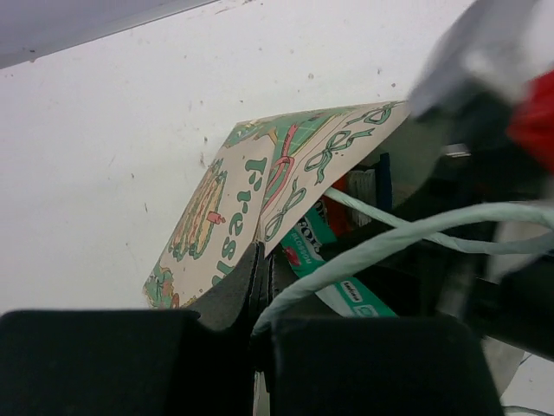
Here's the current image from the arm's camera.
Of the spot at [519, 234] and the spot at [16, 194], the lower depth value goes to the spot at [519, 234].
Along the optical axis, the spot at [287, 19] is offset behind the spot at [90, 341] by 439 mm.
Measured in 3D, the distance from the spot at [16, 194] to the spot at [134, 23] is 295 mm.
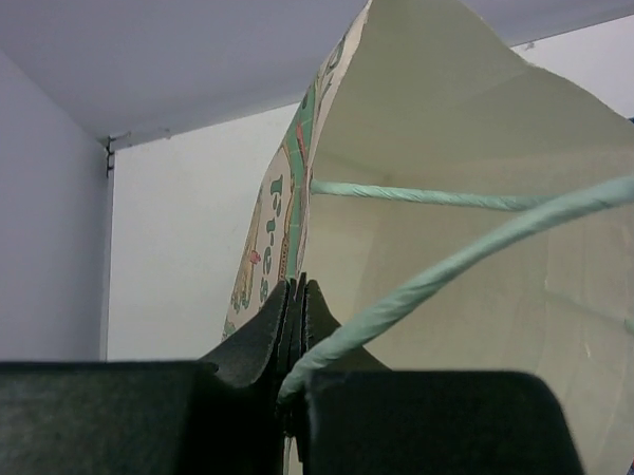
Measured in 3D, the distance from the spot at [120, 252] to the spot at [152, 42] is 290 mm.
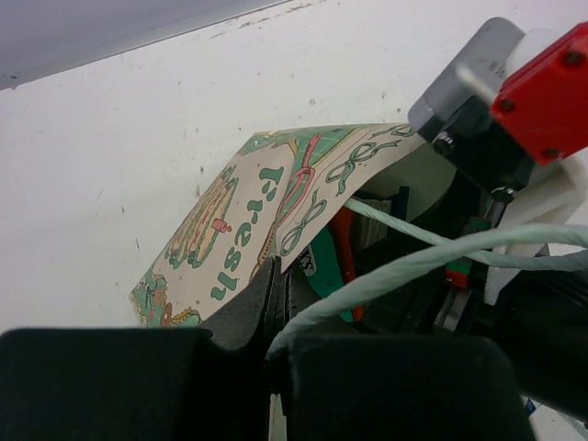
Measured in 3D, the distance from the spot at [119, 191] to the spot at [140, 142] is 68 mm.
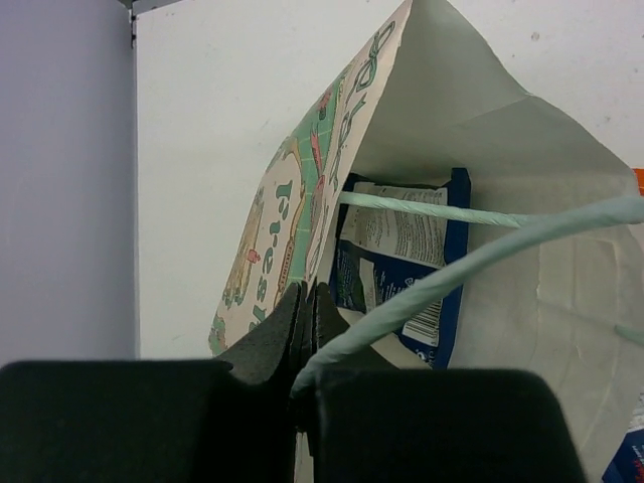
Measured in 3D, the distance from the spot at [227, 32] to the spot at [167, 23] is 97 mm.
